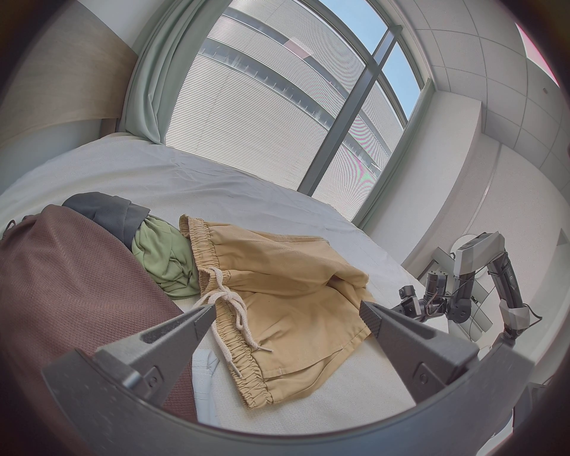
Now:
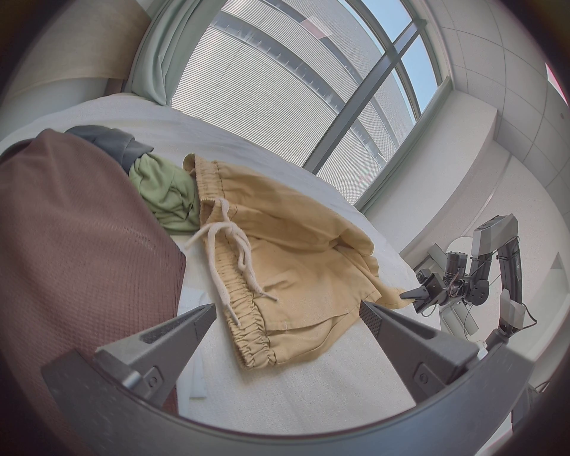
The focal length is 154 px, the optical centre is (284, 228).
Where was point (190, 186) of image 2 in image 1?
[187, 254]
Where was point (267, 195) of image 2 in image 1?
[256, 257]
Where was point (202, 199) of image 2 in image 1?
[199, 268]
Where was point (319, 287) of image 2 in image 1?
[313, 330]
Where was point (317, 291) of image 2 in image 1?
[310, 335]
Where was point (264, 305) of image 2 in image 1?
[261, 357]
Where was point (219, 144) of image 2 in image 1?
[213, 184]
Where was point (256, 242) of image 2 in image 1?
[251, 297]
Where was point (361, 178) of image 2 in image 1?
[356, 193]
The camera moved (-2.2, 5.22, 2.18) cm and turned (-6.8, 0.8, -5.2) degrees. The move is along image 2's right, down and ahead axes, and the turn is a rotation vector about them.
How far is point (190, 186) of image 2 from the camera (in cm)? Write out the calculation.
In image 1: (187, 254)
Lens distortion: too large to triangulate
Depth by eye ≈ 16.7 cm
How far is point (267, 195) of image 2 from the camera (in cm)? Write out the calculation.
In image 1: (256, 257)
Lens distortion: small
With the camera's turn undone = (256, 257) rotated by (6.8, -0.8, 5.2) degrees = (253, 236)
Disparity in y = 236 - 195 = 41 px
Pixels from centre = 236 - 228 = 8 px
Depth = (focal length · move down - pixels from centre · move ahead) / disparity = (154 · 5.22 - 8 · 2.18) / 41 = (803.88 - 17.44) / 41 = 786.44 / 41 = 19.2 cm
